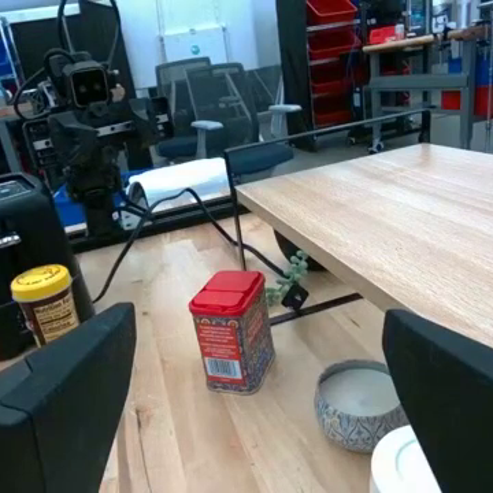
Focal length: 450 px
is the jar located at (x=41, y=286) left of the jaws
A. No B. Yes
B.

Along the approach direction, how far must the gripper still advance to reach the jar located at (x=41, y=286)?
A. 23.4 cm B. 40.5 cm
A.

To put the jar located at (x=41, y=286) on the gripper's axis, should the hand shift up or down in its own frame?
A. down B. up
A.

